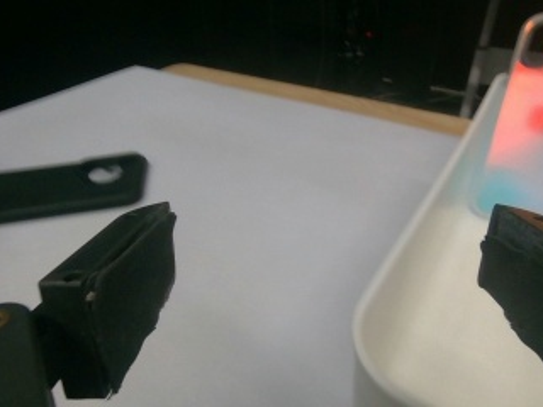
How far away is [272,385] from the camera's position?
19.0 cm

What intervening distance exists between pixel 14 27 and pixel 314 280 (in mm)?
1139

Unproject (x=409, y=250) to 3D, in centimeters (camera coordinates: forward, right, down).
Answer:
(14.0, 5.4, 1.8)

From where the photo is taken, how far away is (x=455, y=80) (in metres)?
1.606

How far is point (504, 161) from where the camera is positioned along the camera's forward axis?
26.1cm

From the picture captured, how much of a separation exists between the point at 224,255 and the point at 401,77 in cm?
186.4

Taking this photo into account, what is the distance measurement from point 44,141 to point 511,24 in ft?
5.323

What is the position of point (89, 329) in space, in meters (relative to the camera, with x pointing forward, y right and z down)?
(0.064, -0.031, 0.021)

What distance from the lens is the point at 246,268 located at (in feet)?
0.840

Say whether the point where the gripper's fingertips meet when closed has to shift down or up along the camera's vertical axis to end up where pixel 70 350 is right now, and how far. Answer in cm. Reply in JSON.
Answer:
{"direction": "down", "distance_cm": 1.9}

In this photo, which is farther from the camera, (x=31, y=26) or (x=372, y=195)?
(x=31, y=26)

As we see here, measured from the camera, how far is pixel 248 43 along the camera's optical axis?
1.568m

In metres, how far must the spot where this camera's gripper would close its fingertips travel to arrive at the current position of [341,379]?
0.117

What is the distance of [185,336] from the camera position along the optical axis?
0.712 feet

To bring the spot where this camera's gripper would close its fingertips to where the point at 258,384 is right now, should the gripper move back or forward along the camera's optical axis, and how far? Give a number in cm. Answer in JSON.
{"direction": "forward", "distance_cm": 7.9}

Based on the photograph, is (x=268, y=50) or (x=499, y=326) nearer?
(x=499, y=326)

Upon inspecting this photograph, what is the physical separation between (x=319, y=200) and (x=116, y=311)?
254 mm

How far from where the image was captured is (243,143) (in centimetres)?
40.2

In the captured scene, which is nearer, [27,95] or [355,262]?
[355,262]

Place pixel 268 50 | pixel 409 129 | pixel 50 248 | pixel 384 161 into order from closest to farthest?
1. pixel 50 248
2. pixel 384 161
3. pixel 409 129
4. pixel 268 50

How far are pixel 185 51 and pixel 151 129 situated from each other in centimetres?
125.8

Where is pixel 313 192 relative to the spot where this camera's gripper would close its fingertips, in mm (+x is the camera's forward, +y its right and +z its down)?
(210, 22, -16)

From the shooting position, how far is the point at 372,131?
408 millimetres

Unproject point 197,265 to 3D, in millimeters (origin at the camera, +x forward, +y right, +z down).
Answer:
(262, -51, 44)

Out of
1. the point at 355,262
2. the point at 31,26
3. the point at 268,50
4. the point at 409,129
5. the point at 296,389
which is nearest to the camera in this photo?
the point at 296,389

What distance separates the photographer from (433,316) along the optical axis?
21.4cm

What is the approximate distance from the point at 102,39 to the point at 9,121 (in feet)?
2.885
